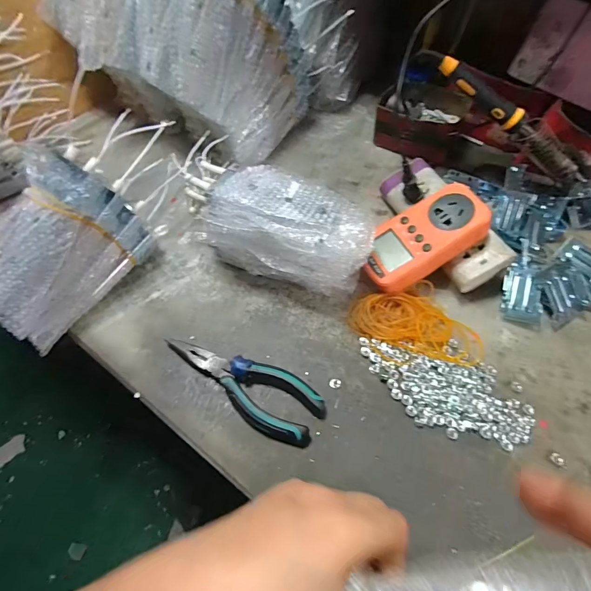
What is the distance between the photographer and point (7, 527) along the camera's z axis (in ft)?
3.10

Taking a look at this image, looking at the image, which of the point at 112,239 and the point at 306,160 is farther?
the point at 306,160

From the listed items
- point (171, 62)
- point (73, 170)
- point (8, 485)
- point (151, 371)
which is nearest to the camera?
point (73, 170)

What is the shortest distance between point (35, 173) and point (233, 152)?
9.20 inches

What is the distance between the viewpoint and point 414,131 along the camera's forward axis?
48.7 cm

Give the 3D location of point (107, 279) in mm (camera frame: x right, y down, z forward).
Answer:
(-194, -17, 372)

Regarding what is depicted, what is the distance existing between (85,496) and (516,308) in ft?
3.83

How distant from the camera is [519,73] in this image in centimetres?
44.0

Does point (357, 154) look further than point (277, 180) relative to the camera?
Yes

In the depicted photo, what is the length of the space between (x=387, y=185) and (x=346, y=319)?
186mm

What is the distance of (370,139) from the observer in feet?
1.73

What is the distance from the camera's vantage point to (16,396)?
111.1 centimetres

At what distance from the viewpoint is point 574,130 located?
41.9cm

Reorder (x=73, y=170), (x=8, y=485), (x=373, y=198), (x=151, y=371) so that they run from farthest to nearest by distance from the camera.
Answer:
1. (x=8, y=485)
2. (x=373, y=198)
3. (x=151, y=371)
4. (x=73, y=170)

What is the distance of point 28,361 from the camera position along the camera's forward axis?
115.8cm

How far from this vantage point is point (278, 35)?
1.397 ft

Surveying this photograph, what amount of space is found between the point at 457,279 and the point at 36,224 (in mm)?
401

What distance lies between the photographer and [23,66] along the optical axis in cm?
44.5

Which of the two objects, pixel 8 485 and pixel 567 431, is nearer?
pixel 567 431

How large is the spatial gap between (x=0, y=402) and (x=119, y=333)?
1.06m

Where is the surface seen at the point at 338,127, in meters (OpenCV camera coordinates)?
(0.065, -0.256, 0.549)

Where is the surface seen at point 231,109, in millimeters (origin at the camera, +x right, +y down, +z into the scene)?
(-75, -217, 420)

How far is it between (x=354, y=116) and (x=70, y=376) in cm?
113.8
